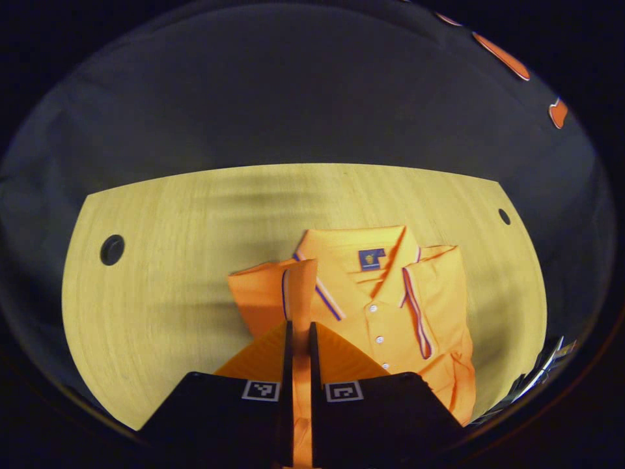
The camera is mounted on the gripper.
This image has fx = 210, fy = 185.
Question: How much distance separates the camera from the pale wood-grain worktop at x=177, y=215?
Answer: Roughly 10.7 in

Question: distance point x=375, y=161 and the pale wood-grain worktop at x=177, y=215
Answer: Roughly 14.4 in

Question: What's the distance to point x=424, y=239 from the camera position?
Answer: Roughly 12.5 in

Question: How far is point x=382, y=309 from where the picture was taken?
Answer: Roughly 9.8 in

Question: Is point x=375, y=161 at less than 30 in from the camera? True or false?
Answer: True

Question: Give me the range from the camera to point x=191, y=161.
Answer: Roughly 11.1 in

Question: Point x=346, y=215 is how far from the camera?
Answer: Roughly 12.5 in

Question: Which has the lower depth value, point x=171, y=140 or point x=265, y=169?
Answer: Point x=171, y=140

